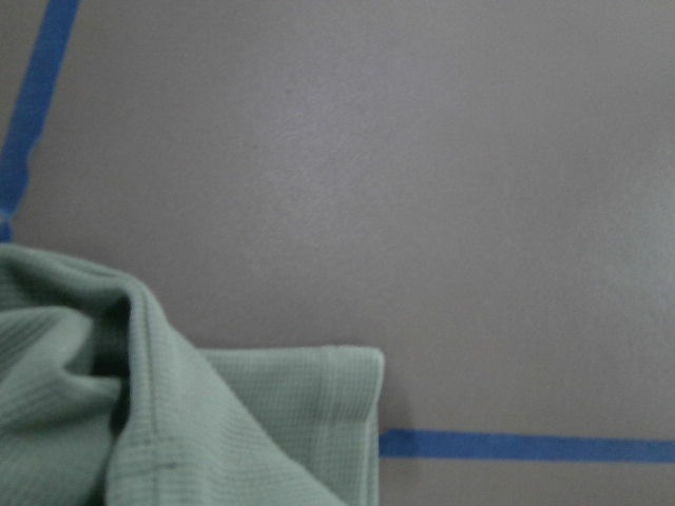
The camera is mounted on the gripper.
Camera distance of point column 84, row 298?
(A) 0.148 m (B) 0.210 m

(A)

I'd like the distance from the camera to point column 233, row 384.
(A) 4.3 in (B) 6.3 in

(B)

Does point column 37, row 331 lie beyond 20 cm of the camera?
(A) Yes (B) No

(B)

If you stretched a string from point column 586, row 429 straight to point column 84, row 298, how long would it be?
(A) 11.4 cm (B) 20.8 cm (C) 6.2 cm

(B)

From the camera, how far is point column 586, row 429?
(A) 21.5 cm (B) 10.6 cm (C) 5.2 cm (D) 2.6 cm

(A)

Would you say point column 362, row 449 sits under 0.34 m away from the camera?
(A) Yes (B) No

(A)

